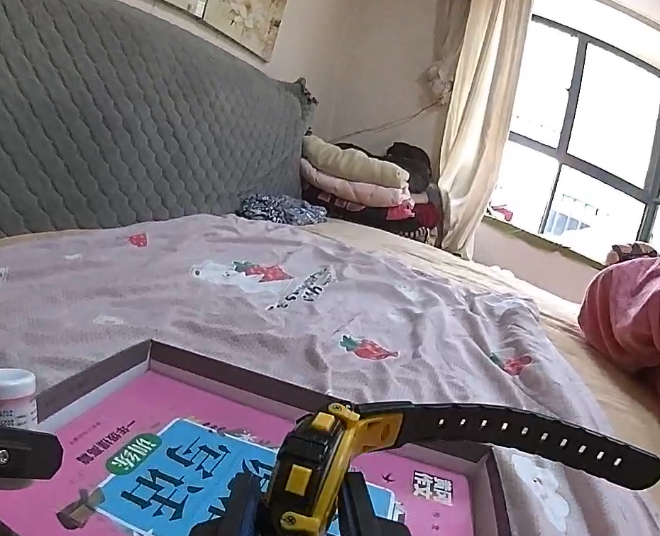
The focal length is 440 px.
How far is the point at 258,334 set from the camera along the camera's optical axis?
0.489 meters

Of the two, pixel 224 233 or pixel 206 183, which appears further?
pixel 206 183

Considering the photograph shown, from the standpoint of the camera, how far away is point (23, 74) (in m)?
0.606

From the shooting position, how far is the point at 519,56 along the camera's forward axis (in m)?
2.479

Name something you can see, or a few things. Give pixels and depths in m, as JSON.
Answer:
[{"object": "black-and-yellow wristwatch", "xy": [314, 480], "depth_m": 0.095}]

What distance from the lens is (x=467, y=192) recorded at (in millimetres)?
2595

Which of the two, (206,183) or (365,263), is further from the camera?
(206,183)

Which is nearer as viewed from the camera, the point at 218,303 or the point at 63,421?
the point at 63,421

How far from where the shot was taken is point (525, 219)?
3.379 metres

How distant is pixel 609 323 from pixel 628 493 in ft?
2.071

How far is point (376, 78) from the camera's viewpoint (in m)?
2.840

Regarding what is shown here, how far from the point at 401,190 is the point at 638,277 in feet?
4.159

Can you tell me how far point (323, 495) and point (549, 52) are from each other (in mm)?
4061

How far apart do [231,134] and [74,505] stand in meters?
1.329

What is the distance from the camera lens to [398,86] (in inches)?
110.81

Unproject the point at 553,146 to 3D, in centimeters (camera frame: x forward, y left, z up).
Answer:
(323.2, -184.3, 111.1)

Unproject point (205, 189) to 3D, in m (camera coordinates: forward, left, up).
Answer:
(1.273, 0.368, 0.247)

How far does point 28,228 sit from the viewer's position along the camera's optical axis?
68.5 cm
